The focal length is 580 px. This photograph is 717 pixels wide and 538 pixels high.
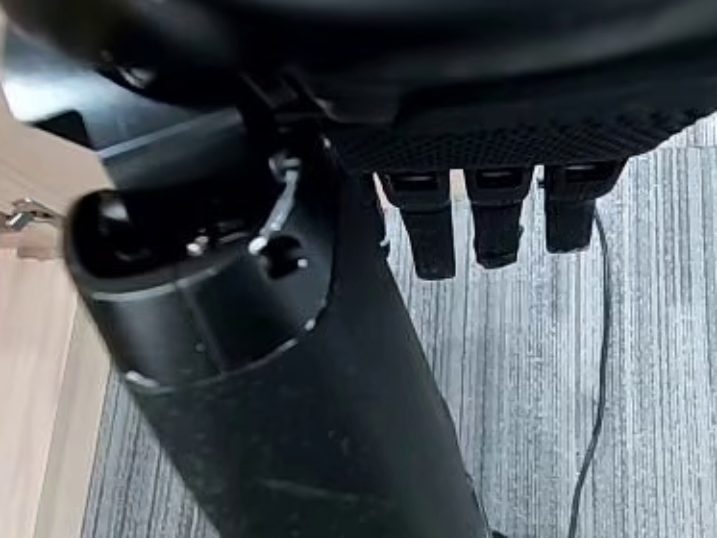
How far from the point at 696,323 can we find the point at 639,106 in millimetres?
523

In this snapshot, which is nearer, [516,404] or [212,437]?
[212,437]

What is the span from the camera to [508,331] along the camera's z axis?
0.542 metres

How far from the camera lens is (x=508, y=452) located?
1.674ft

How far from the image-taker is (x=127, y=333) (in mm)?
69

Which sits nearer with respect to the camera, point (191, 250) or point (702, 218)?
point (191, 250)

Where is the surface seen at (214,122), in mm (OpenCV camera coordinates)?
(-15, -16, 67)

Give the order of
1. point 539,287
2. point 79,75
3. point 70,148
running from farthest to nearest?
point 539,287, point 70,148, point 79,75

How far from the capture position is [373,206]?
0.270 feet

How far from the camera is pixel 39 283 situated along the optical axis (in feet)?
1.970

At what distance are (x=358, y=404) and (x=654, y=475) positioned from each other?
0.498 meters

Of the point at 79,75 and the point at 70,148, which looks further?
the point at 70,148

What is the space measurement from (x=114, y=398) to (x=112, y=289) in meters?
0.624

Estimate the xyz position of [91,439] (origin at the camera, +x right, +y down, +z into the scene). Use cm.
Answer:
(-26.8, 17.4, 61.9)

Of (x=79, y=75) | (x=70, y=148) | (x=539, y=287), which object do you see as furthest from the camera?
(x=539, y=287)

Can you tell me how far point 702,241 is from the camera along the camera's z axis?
0.515 m

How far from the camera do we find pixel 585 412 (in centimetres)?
50.1

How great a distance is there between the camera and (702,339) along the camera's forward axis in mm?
490

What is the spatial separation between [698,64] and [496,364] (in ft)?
1.661

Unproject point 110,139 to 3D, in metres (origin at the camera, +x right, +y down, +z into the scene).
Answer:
(-0.027, -0.014, 0.069)

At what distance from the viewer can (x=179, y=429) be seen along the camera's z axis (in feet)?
0.244

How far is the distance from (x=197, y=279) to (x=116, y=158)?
17mm

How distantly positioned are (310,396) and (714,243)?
0.556 m
